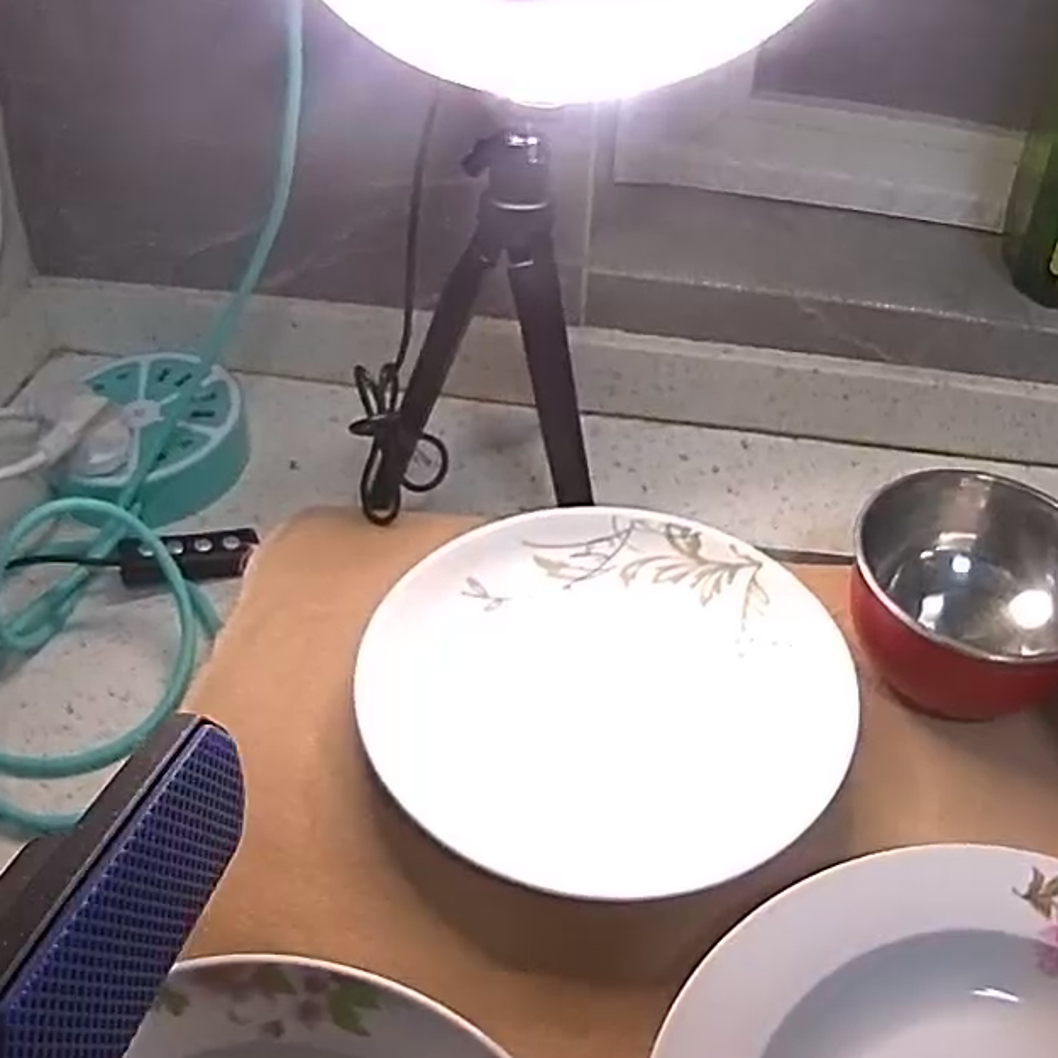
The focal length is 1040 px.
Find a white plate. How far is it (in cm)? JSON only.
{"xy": [608, 701], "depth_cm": 38.4}
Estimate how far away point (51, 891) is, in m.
0.073
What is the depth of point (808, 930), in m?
0.291
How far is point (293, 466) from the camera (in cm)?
52.2
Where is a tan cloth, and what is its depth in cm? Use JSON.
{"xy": [336, 870], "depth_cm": 31.2}
